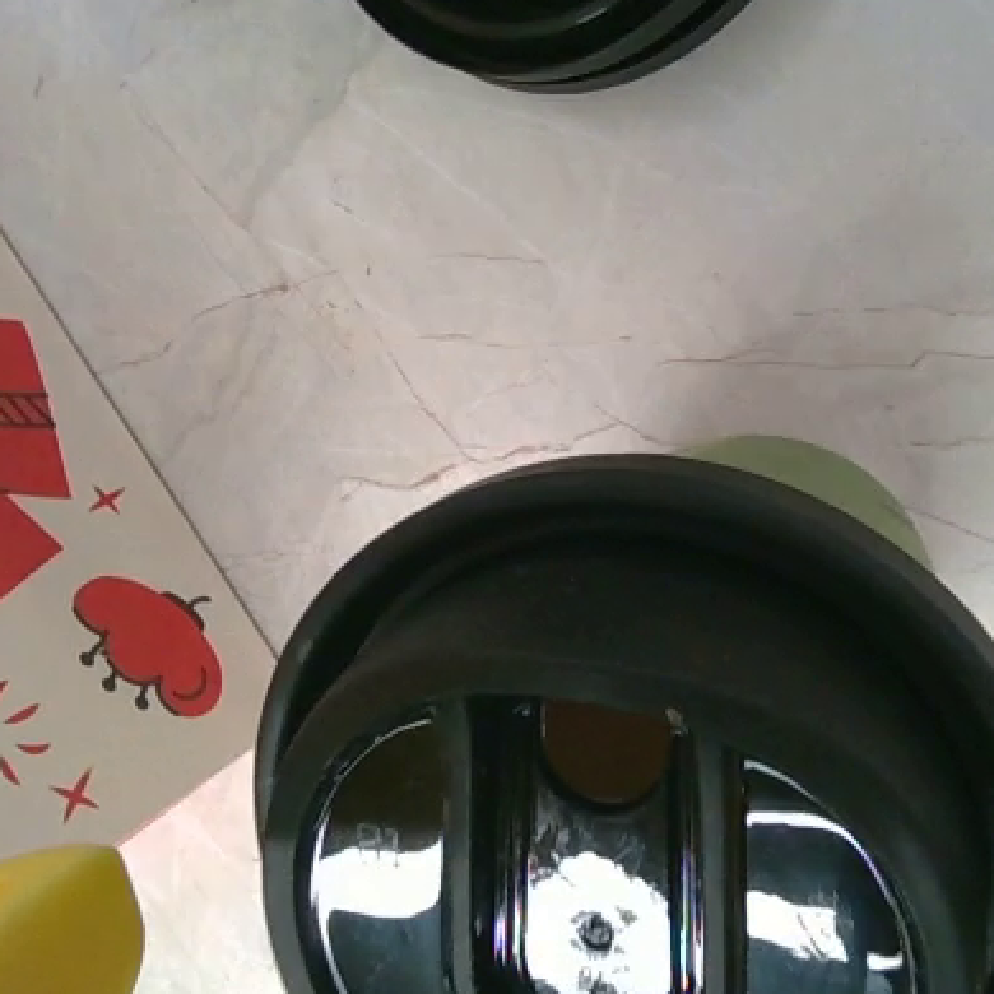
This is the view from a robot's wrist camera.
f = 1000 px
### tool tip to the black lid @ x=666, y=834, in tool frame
Shift 0.3 cm right, 0.0 cm up and 0.7 cm forward.

